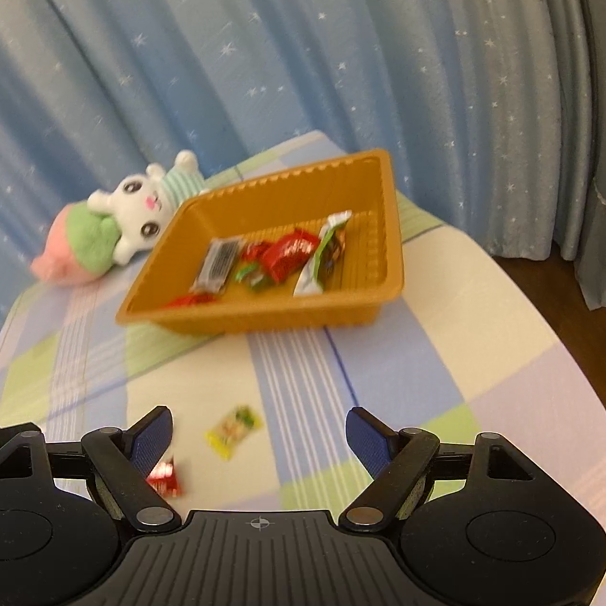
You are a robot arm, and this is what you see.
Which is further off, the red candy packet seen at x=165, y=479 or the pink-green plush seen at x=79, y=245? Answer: pink-green plush
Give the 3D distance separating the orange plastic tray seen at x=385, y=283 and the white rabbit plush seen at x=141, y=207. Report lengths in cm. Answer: 40.0
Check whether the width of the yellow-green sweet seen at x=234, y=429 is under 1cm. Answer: No.
